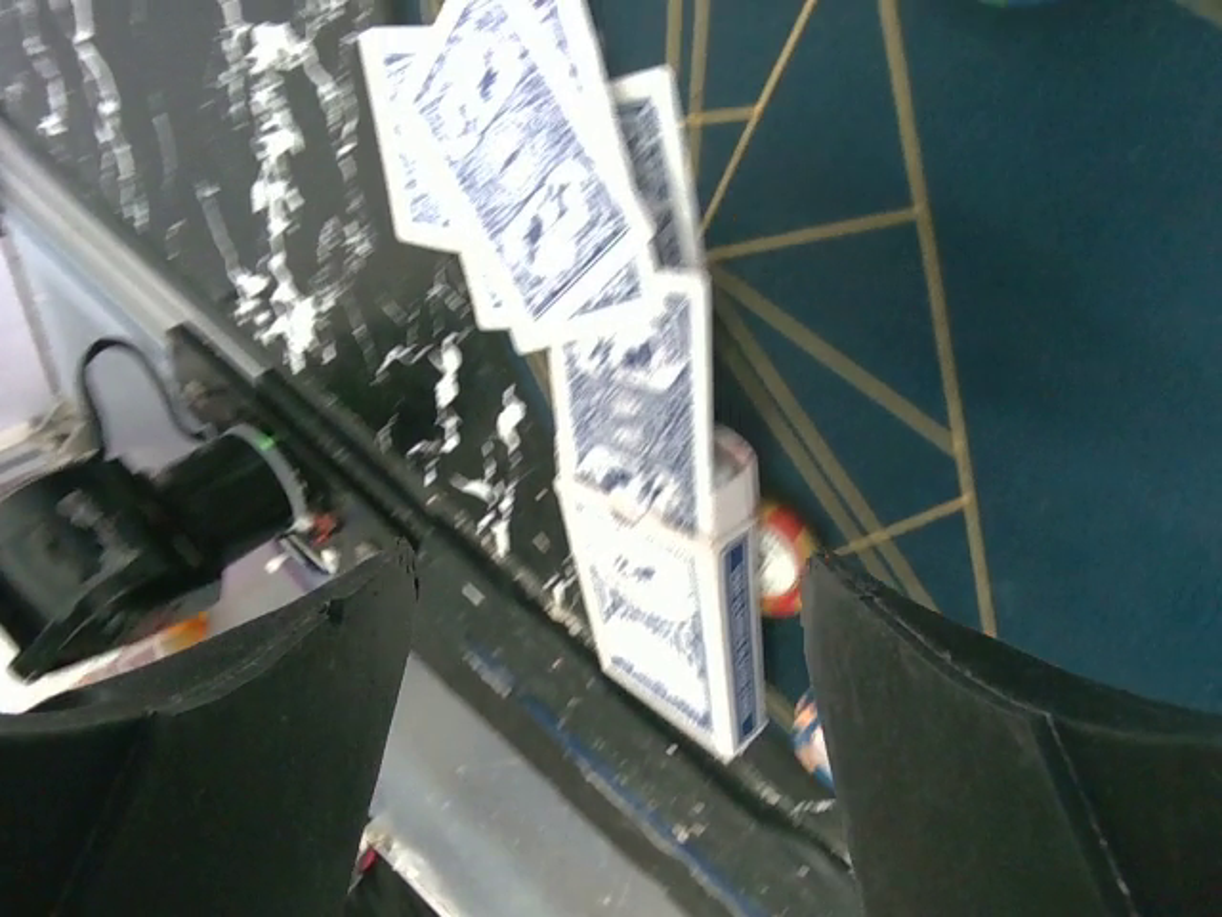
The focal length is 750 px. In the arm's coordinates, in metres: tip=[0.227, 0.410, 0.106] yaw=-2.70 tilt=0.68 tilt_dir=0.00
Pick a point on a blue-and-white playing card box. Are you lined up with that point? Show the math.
Blue-and-white playing card box: pixel (673, 602)
Where the gripper would land if lowered vertically: (785, 403)
Gap right in the picture ≈ -0.016 m
Gap up in the picture ≈ -0.064 m
Picture right, in the arm's axes = (cos(yaw), sin(yaw)) = (cos(-2.70), sin(-2.70)) = (-0.904, -0.427)
Picture up, in the arm's axes = (-sin(yaw), cos(yaw)) = (0.427, -0.904)
Move = gap right × picture right + gap up × picture up = -0.016 × (-0.904, -0.427) + (-0.064) × (0.427, -0.904) = (-0.013, 0.065) m
Target = tip + move = (0.227, 0.410) + (-0.013, 0.065) = (0.214, 0.475) m
Distance to move = √((-0.013)² + 0.065²) = 0.066 m
Lined up (within 0.02 m)? 0.066 ≥ 0.02, so no
